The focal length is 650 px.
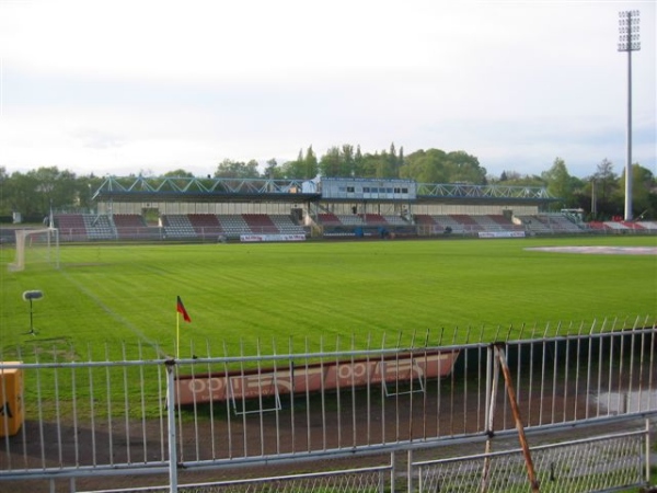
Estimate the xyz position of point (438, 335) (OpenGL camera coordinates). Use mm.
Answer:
(2870, -2327, -16844)

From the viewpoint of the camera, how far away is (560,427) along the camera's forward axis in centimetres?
809

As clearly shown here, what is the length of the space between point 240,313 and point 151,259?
25.0 m

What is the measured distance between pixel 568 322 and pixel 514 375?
5.90 meters

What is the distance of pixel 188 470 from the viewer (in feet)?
22.7

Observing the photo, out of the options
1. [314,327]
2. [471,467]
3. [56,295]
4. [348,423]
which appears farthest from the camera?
[56,295]

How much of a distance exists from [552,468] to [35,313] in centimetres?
1808

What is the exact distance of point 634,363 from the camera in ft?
49.3

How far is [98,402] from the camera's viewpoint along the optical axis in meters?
11.7

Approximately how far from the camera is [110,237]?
72.3 metres

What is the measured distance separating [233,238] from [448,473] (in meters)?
69.6

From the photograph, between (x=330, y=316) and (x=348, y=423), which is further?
(x=330, y=316)

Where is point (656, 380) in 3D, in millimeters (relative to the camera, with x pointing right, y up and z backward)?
(6807, -2784, -13406)

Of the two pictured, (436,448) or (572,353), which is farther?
(572,353)

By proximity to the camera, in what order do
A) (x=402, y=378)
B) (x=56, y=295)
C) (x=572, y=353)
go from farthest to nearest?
(x=56, y=295) > (x=572, y=353) > (x=402, y=378)

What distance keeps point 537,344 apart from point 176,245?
52.2m

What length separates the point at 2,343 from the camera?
54.3 feet

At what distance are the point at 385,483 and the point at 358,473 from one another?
1.22 feet

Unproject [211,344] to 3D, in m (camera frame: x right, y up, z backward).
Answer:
(-2.93, -2.46, -16.20)

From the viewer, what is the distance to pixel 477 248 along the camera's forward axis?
56469 mm

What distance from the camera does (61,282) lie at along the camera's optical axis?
29906 millimetres

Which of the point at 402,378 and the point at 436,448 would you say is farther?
the point at 402,378

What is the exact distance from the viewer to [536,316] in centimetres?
1995
